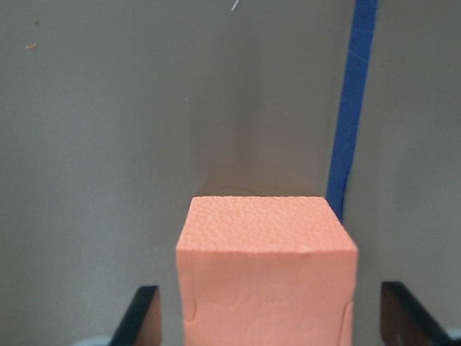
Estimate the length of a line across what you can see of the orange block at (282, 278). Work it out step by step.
Real size ≈ 5.8 cm
Edges: (179, 278), (355, 278)
Apparent size = 355 - 179 = 176 px
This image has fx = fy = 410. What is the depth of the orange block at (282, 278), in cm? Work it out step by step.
Depth = focal length × real size / apparent size = 410 × 5.8 / 176 = 13.5 cm
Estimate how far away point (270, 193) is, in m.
0.189
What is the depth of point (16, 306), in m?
0.198
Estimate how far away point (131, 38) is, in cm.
17.6
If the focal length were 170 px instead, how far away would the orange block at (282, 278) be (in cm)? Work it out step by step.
Depth = focal length × real size / apparent size = 170 × 5.8 / 176 = 5.6 cm
